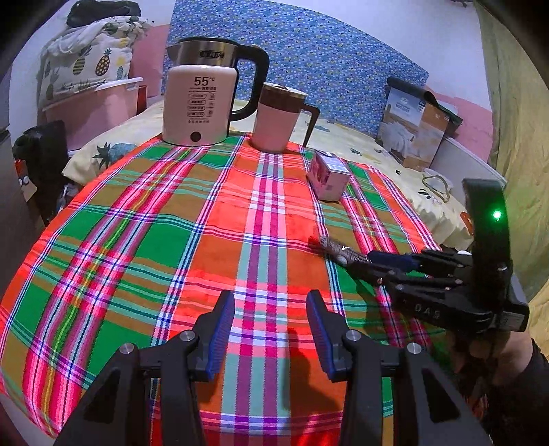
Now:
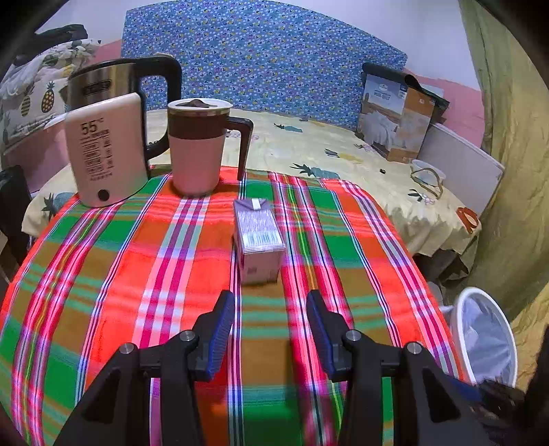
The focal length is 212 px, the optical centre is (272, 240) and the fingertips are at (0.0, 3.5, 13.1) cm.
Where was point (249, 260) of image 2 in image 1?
[330, 179]
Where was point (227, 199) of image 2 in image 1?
[296, 158]
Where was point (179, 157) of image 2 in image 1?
[265, 121]
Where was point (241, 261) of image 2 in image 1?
[324, 180]
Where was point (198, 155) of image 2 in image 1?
[280, 123]
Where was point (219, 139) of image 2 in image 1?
[295, 115]
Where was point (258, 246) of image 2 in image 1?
[337, 170]
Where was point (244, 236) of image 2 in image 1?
[329, 164]
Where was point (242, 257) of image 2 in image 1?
[327, 175]
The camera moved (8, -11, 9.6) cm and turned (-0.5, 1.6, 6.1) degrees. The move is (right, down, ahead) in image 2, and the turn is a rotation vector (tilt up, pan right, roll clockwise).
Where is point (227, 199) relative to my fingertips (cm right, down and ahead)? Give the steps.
Same point in image 1: (296, 158)
Lens distortion: small
With the camera's turn undone = (296, 158) rotated by (0.5, -1.6, -6.1) degrees = (281, 154)
Shift in x = 281 - 227 = 54 px
Pixels from centre = 281 - 272 = 9 px
Depth = (focal length * move right - pixels from centre * move ahead) / shift = (212 * 8 - 9 * 9.6) / 54 = (1696 - 86.4) / 54 = 1609.6 / 54 = 29.8 cm
Right of the camera ≈ -6.5 cm
Down from the camera ≈ -5.9 cm
Offset = (right, down, depth) - fingertips = (-6.5, -5.9, 29.8) - (0.0, 3.5, 13.1) = (-6.5, -9.4, 16.7) cm
Between the fingers? no
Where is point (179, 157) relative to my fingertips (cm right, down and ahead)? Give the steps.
Same point in image 1: (265, 121)
Lens distortion: too large to triangulate
Depth ≈ 24.9 cm
Right of the camera ≈ -12.4 cm
Down from the camera ≈ -11.2 cm
Offset = (right, down, depth) - fingertips = (-12.4, -11.2, 24.9) - (0.0, 3.5, 13.1) = (-12.4, -14.7, 11.8) cm
Between the fingers? no
